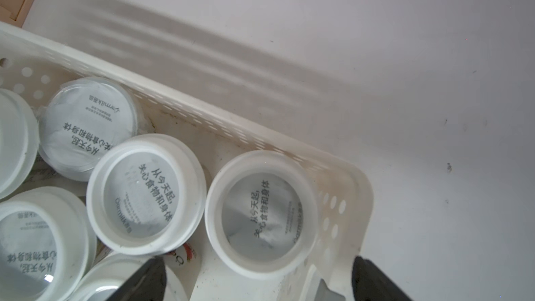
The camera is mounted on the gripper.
Q: Give your best guess for how wide the yogurt cup at (262, 200) is.
A: 67 mm
